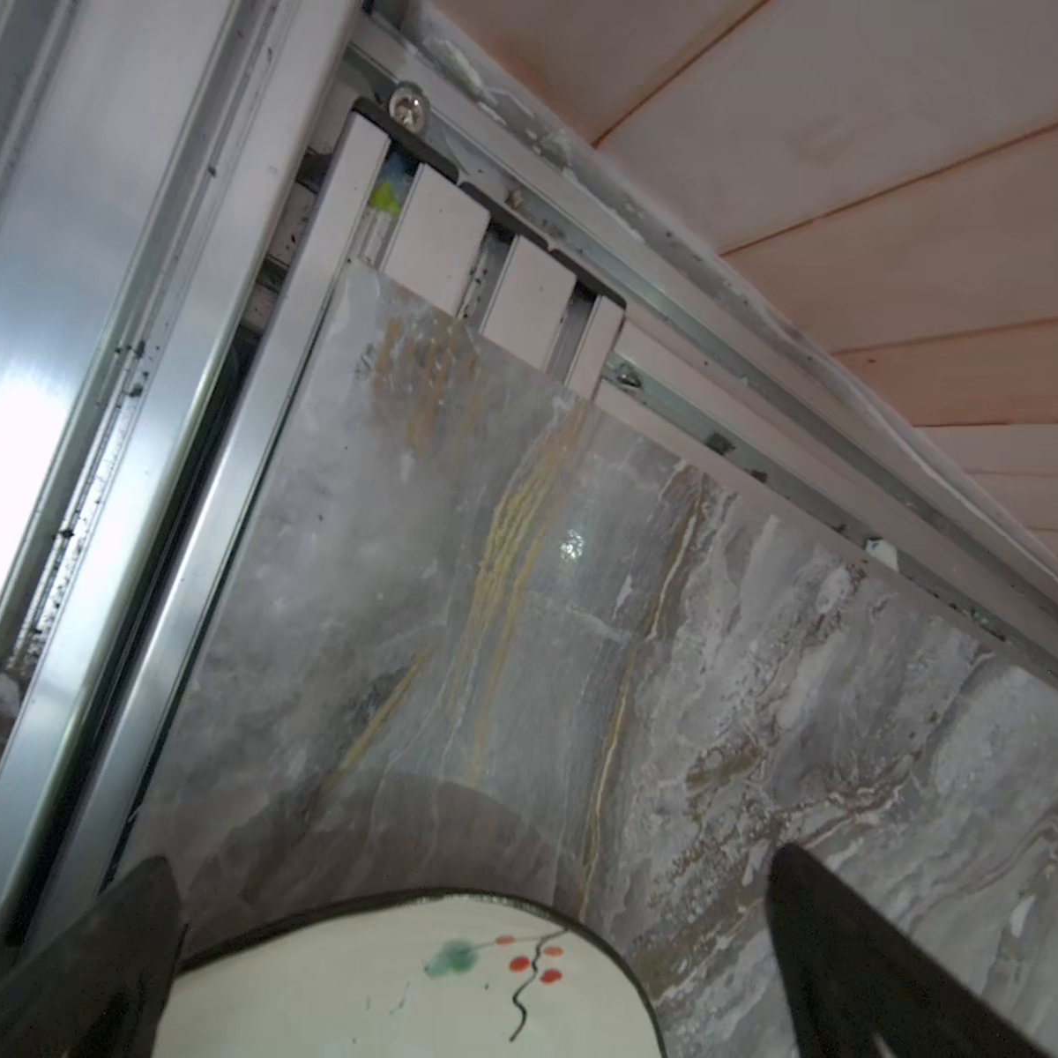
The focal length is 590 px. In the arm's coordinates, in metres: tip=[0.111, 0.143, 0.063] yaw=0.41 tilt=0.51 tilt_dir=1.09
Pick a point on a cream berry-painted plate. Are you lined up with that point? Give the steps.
Cream berry-painted plate: at (450, 975)
Going straight down, the gripper lands at: (382, 725)
Gap right in the picture ≈ 0.012 m
Gap up in the picture ≈ -0.057 m
Picture right, in the arm's axes = (cos(yaw), sin(yaw)) = (cos(0.41), sin(0.41)) = (0.917, 0.399)
Picture up, in the arm's axes = (-sin(yaw), cos(yaw)) = (-0.399, 0.917)
Move = gap right * picture right + gap up * picture up = 0.012 * (0.917, 0.399) + (-0.057) * (-0.399, 0.917) = (0.034, -0.047) m
New position = tip + move = (0.111, 0.143) + (0.034, -0.047) = (0.145, 0.096) m
Length of the move = sqrt(0.034^2 + (-0.047)^2) = 0.058 m
Lined up (within 0.02 m)? 0.058 >= 0.02, so no
